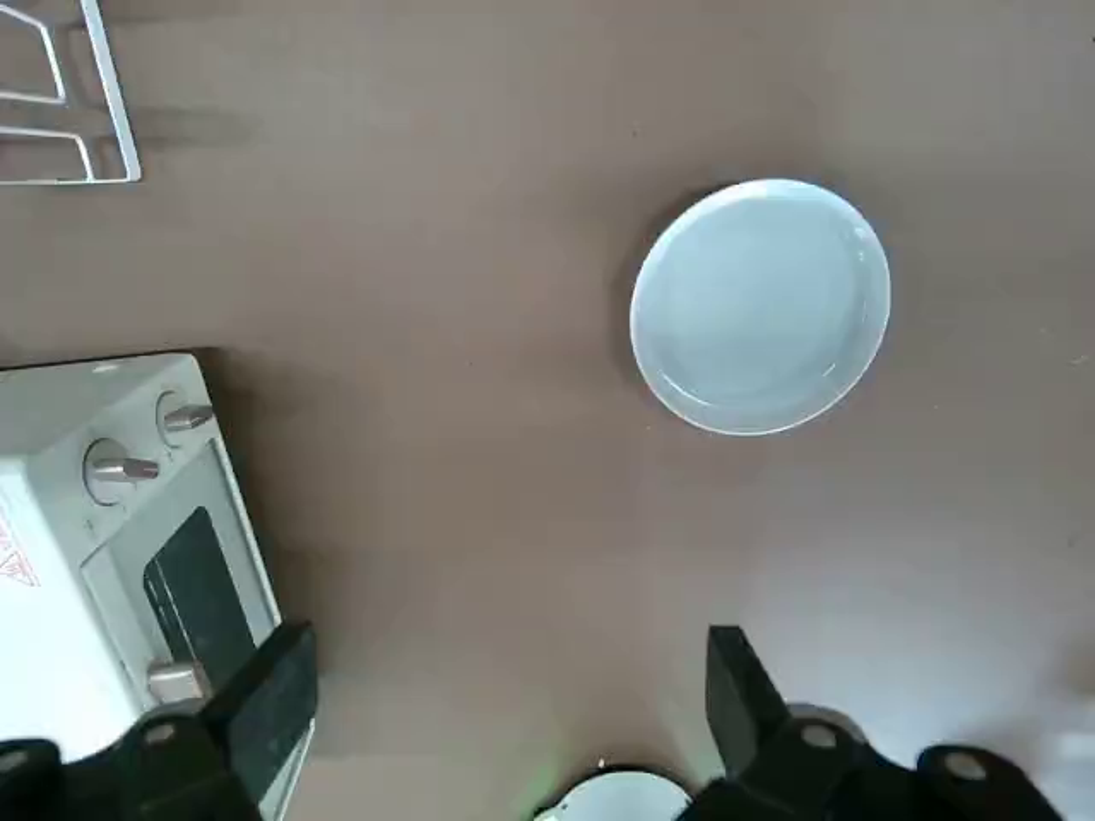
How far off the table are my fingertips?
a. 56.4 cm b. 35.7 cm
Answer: b.
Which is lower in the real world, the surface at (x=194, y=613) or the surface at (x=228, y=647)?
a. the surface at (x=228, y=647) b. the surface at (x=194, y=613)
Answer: a.
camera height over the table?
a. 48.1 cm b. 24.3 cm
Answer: a.
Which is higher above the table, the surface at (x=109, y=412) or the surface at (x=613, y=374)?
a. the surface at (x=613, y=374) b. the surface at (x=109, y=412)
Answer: b.
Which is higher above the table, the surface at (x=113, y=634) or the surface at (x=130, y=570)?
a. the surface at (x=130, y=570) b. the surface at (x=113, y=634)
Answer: b.
